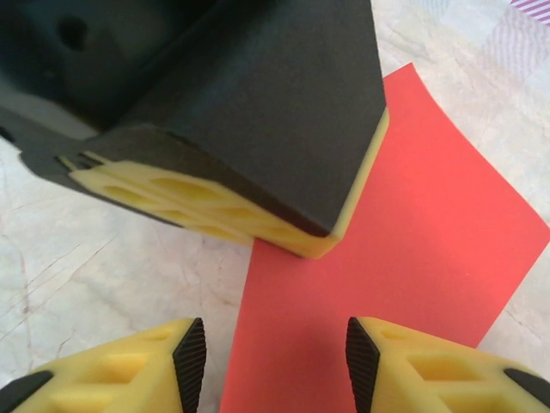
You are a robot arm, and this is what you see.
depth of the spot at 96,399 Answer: ~5.7 centimetres
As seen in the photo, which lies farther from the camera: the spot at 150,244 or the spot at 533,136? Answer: the spot at 533,136
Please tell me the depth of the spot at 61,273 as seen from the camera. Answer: ~12.9 centimetres
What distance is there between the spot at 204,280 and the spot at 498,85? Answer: ~29.4 centimetres
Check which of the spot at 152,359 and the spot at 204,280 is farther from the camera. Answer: the spot at 204,280
